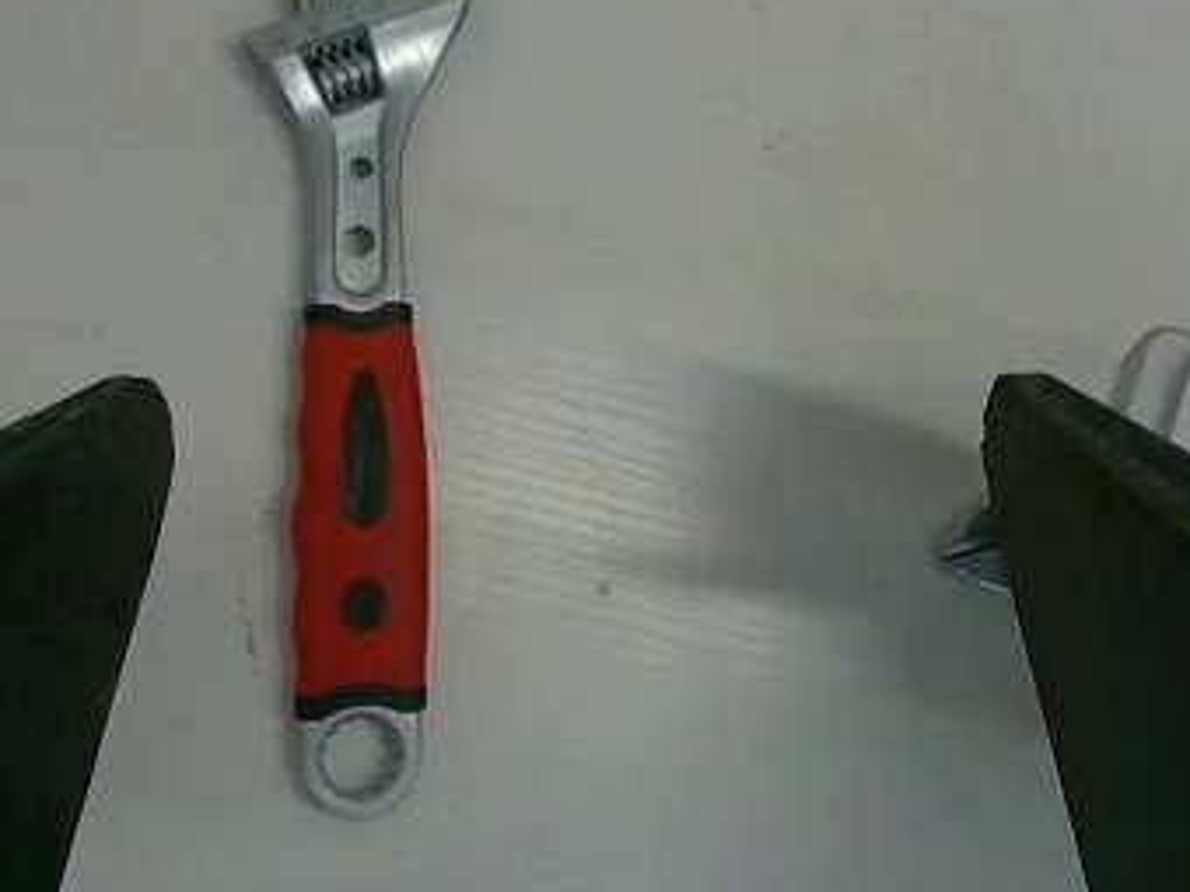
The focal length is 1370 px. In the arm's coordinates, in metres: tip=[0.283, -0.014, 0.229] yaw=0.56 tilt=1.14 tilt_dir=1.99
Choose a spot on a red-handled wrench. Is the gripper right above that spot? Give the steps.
Red-handled wrench: pixel (355, 57)
Spot straight below the gripper: (362, 501)
Error right in the image ~ -0.007 m
Error up in the image ~ 0.121 m
Image right, in the arm's axes = (cos(yaw), sin(yaw)) = (cos(0.56), sin(0.56)) = (0.847, 0.531)
Image up, in the arm's axes = (-sin(yaw), cos(yaw)) = (-0.531, 0.847)
Move = error right * image right + error up * image up = -0.007 * (0.847, 0.531) + 0.121 * (-0.531, 0.847) = (-0.070, 0.099) m
New position = tip + move = (0.283, -0.014) + (-0.070, 0.099) = (0.213, 0.085) m
Length of the move = sqrt((-0.070)**2 + 0.099**2) = 0.121 m
Lined up (within 0.02 m)? 0.121 >= 0.02, so no
